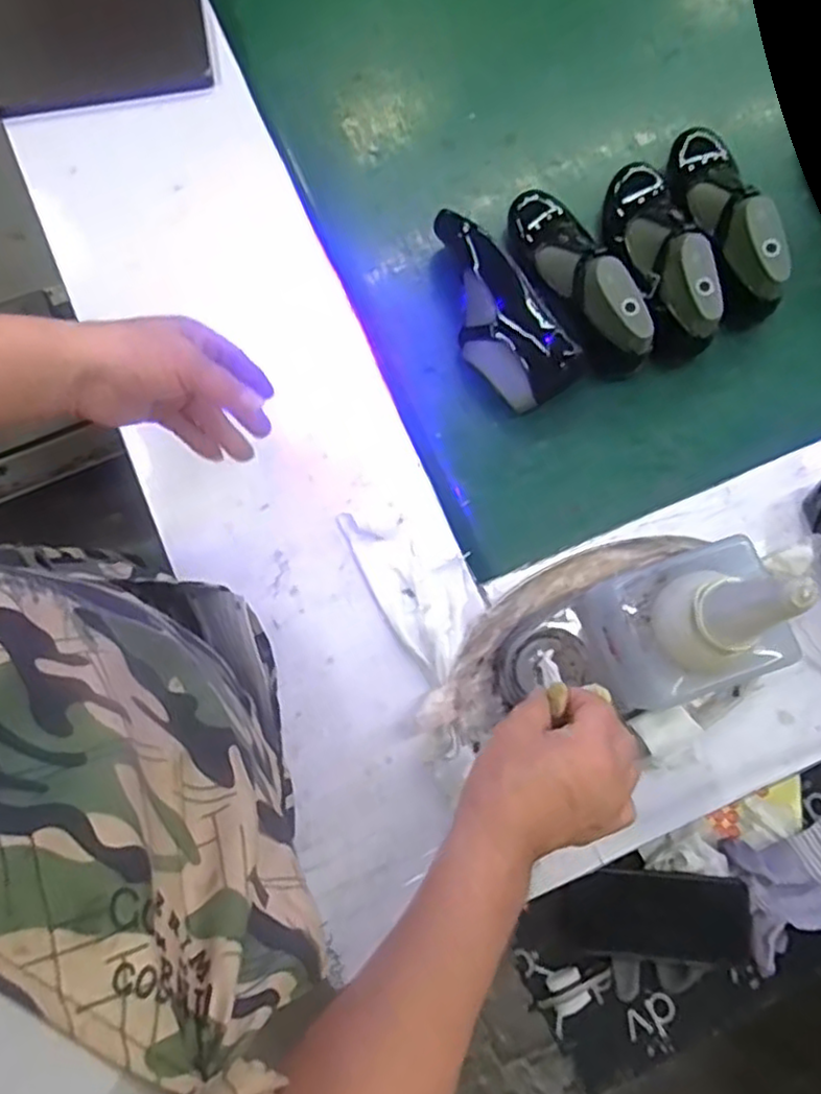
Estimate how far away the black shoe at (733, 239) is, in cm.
72.6
